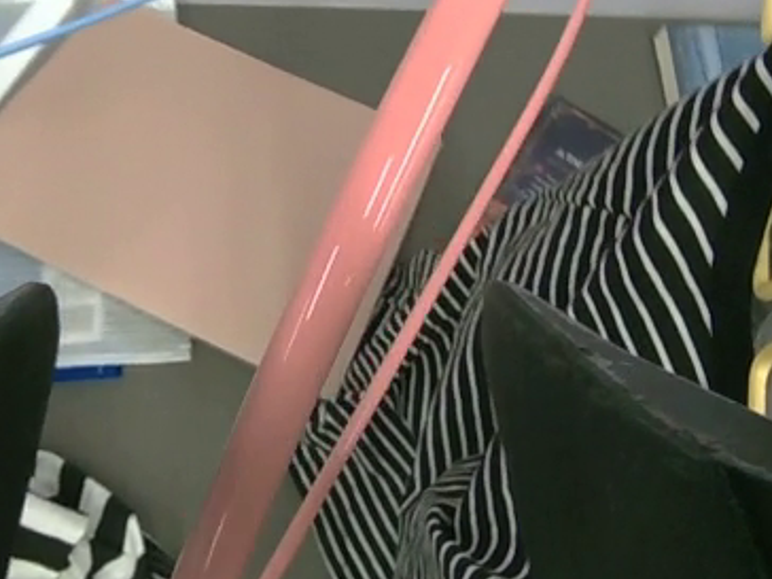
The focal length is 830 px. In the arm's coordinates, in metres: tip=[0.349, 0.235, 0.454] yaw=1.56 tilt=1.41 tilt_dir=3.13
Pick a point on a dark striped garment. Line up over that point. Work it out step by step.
Dark striped garment: at (639, 247)
Spot straight below the gripper: (260, 566)
Error right in the picture ≈ 0.121 m
Error up in the picture ≈ 0.061 m
Picture right, in the arm's axes = (cos(yaw), sin(yaw)) = (cos(1.56), sin(1.56)) = (0.011, 1.000)
Picture up, in the arm's axes = (-sin(yaw), cos(yaw)) = (-1.000, 0.011)
Move = error right · picture right + error up · picture up = 0.121 · (0.011, 1.000) + 0.061 · (-1.000, 0.011) = (-0.060, 0.122) m
Target = tip + move = (0.349, 0.235) + (-0.060, 0.122) = (0.289, 0.357) m
Length of the move = √((-0.060)² + 0.122²) = 0.136 m
Lined up to begin with (within 0.02 m)? 0.136 ≥ 0.02, so no
